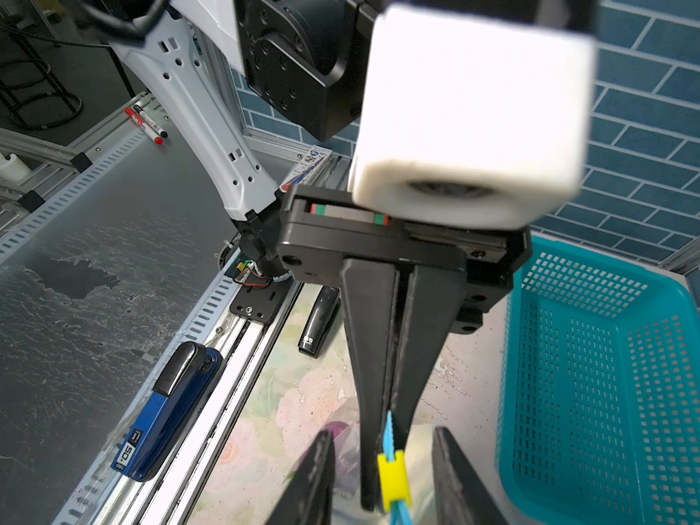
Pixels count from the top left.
From the camera's viewpoint, the farther of the surface at 681,438 and the surface at 671,293 is the surface at 671,293.
Of the surface at 496,408 and the surface at 124,202, the one sitting further away is the surface at 124,202.
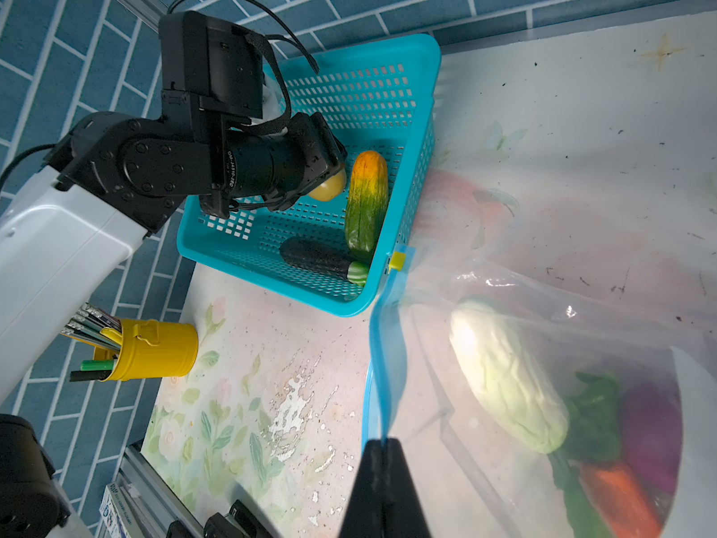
From the camera's viewpoint, the farther of the surface at 261,467 and the surface at 559,166 is the surface at 261,467.
Of the surface at 185,297 and the surface at 255,343, the one sitting further away is the surface at 185,297.
